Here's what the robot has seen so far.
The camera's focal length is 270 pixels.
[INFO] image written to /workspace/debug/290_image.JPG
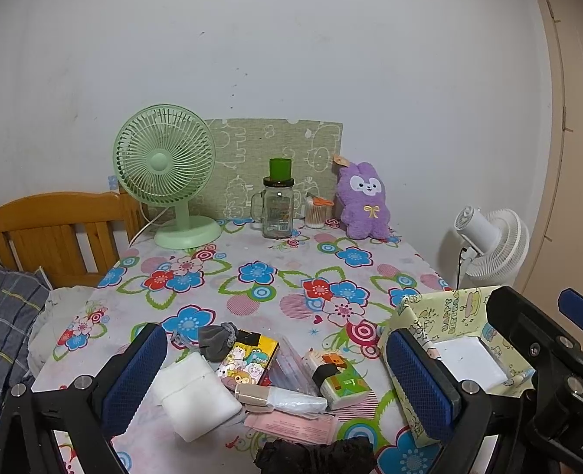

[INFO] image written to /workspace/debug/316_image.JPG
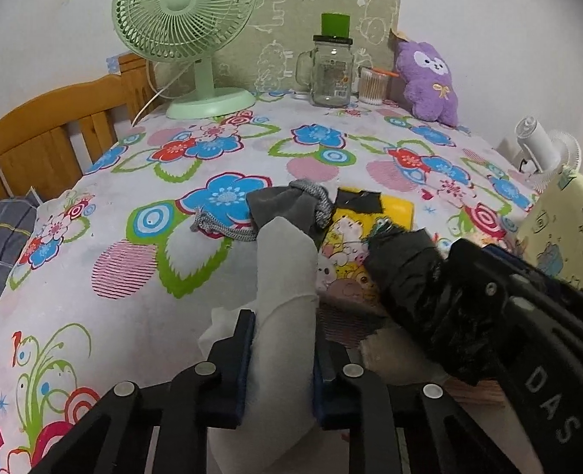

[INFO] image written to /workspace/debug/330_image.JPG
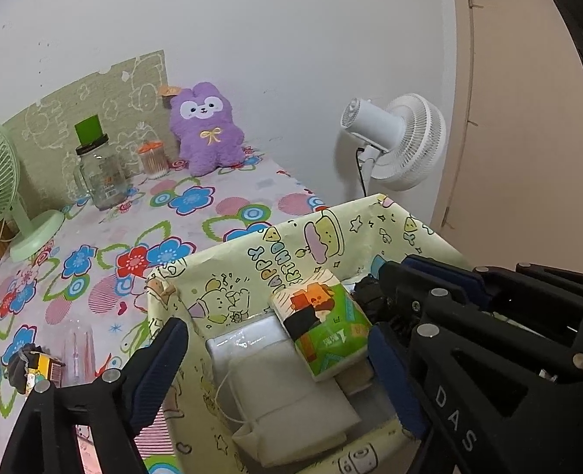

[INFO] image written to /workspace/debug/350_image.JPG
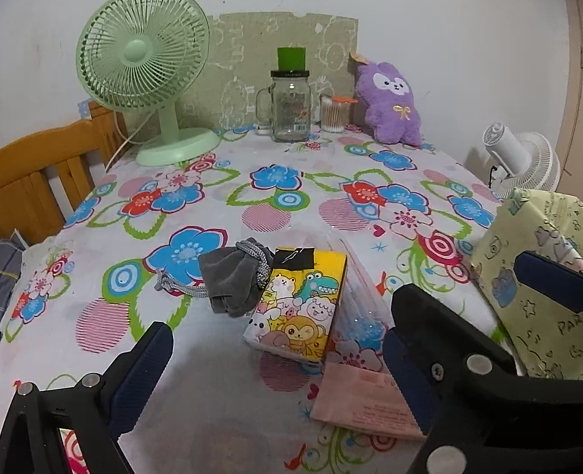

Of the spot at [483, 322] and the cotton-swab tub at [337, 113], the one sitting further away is the cotton-swab tub at [337, 113].
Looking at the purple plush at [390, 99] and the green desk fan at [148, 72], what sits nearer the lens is the green desk fan.
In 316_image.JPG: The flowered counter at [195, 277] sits sixteen centimetres from the camera.
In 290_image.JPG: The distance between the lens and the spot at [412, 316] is twenty-six centimetres.
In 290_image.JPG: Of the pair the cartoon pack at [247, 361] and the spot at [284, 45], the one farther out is the spot at [284, 45].
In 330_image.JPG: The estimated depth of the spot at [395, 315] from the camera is nineteen centimetres.
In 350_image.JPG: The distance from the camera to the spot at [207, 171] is thirty-nine centimetres.
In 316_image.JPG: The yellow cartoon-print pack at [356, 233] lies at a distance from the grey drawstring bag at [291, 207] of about four centimetres.
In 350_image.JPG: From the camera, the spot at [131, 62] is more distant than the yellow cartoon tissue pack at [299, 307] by eleven centimetres.
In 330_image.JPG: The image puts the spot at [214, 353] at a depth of twenty centimetres.
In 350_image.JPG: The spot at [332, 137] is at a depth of fifty-two centimetres.
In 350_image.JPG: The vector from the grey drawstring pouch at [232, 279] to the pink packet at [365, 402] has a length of twelve centimetres.
